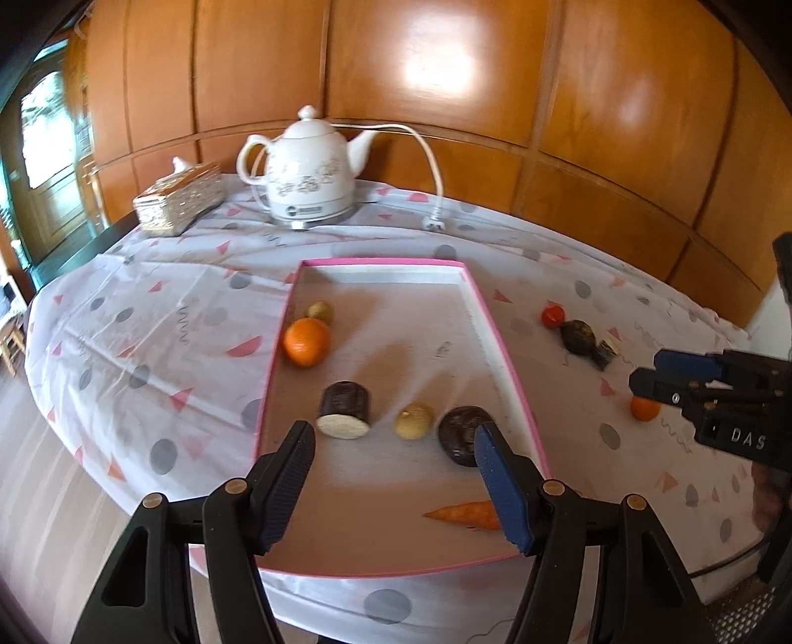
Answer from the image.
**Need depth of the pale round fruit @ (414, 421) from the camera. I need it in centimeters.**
20.3

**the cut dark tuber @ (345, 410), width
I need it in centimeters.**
3.4

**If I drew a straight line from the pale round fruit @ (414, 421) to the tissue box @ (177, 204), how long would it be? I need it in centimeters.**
55.3

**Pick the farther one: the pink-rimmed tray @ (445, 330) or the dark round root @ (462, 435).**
pink-rimmed tray

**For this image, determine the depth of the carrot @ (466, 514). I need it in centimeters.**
16.7

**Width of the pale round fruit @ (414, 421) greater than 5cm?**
No

